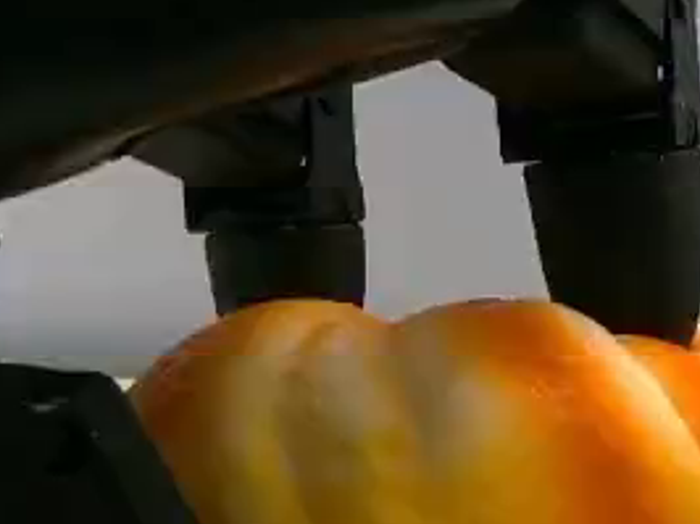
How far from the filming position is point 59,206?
0.49 m

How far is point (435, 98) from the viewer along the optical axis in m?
0.48

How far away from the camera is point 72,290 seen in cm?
51.0

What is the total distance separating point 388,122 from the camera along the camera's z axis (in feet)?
1.59

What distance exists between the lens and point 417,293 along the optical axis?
0.52m

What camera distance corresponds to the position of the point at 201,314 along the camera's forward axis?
1.698ft
